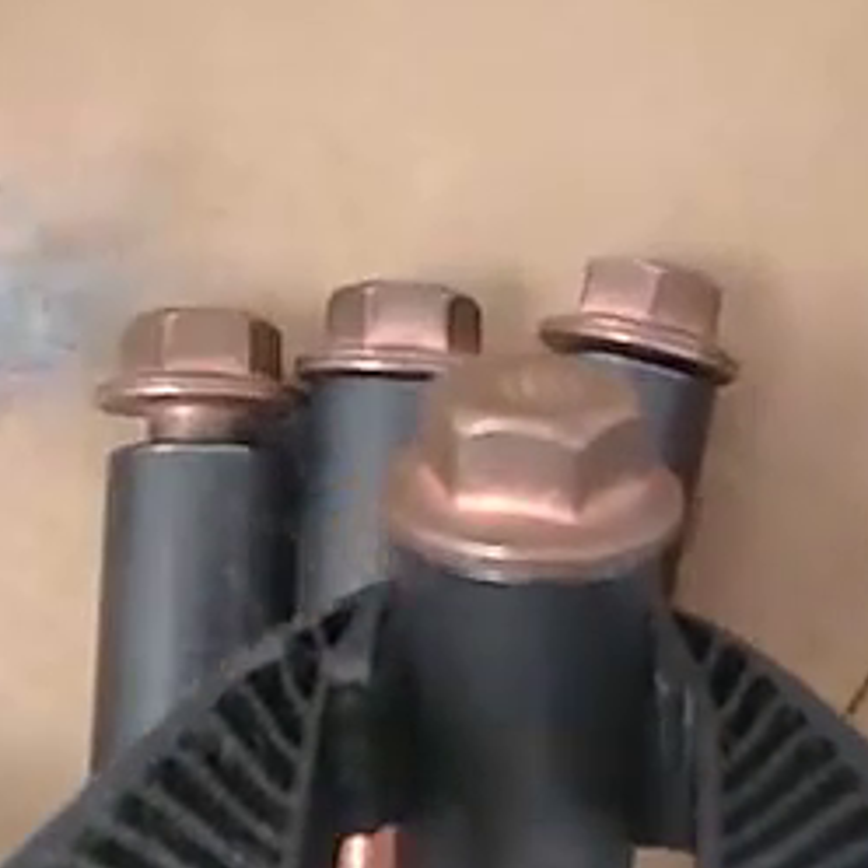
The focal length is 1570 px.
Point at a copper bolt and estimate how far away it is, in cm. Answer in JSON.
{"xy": [201, 369], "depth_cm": 16.2}
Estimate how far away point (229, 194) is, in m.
0.181
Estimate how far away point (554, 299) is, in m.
0.181
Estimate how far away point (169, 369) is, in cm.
16.1
